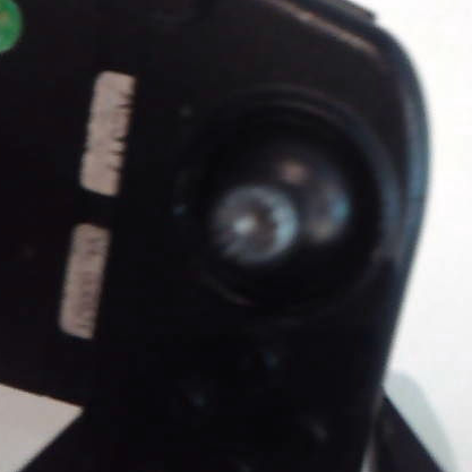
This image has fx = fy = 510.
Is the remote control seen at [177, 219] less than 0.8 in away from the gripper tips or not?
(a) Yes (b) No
b
